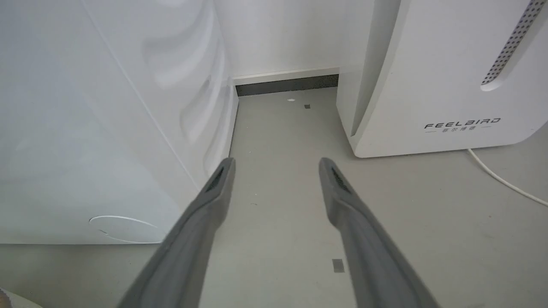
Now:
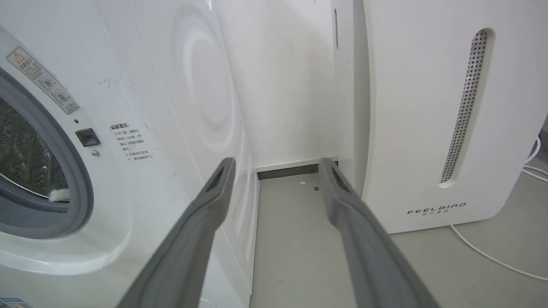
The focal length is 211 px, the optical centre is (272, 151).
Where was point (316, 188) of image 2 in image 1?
[307, 106]
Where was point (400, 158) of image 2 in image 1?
[445, 31]
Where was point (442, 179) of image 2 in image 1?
[484, 80]
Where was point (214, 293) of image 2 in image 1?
[159, 216]
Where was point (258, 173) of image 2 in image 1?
[237, 87]
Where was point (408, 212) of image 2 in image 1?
[426, 126]
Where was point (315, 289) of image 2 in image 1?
[297, 215]
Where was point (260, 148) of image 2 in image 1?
[239, 51]
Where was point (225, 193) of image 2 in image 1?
on the gripper
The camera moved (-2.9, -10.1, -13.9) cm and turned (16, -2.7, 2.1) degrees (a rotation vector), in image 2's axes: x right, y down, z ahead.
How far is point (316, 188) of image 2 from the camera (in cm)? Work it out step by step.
In image 1: (307, 106)
Lens distortion: small
Without the rotation = (307, 106) rotated by (-16, 2.7, -2.1) degrees = (316, 164)
Parallax in y = 164 - 188 = -24 px
Pixels from centre = 164 - 151 = 13 px
Depth = (focal length · move down - pixels from centre · move ahead) / parallax = (211 · (-10.1) - 13 · (-13.9)) / (-24) = (-2131.1 - (-180.7)) / (-24) = -1950.4 / (-24) = 81.3 cm
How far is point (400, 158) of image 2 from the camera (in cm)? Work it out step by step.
In image 1: (445, 31)
Lens distortion: too large to triangulate
Depth by eye ≈ 42.7 cm
